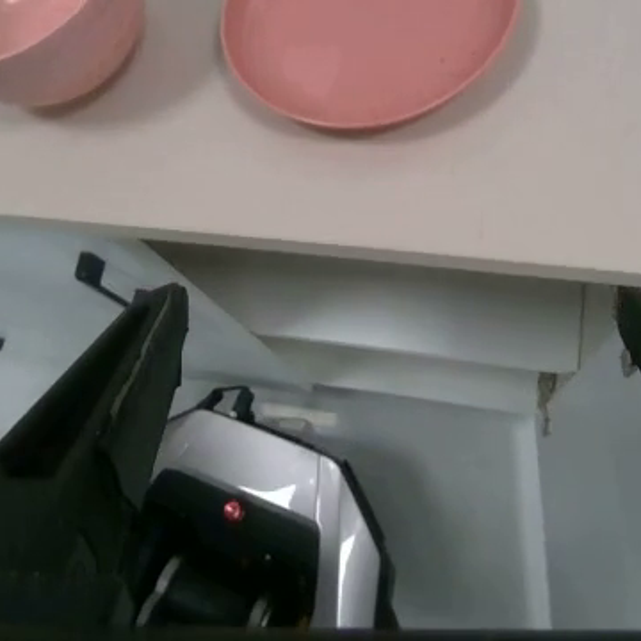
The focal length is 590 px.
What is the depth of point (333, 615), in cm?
83.8
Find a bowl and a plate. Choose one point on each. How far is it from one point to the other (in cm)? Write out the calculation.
Bowl: pixel (29, 52), depth ~ 29.9 cm
Plate: pixel (349, 63), depth ~ 37.3 cm
Difference in the image plane ~ 16.5 cm
Depth difference = 37.3 - 29.9 = 7.4 cm
Total distance = sqrt(difference in the image plane**2 + depth difference**2) = sqrt(16.5**2 + 7.4**2) = 18.1 cm
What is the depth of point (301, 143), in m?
0.356
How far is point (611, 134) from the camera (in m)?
0.338
